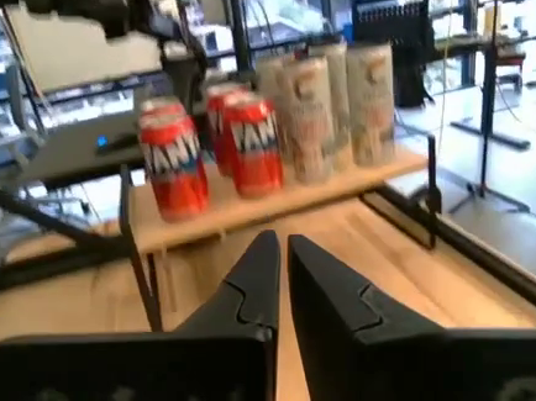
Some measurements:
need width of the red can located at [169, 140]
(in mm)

62 mm

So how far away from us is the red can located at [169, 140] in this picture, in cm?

It's about 43.9 cm away.

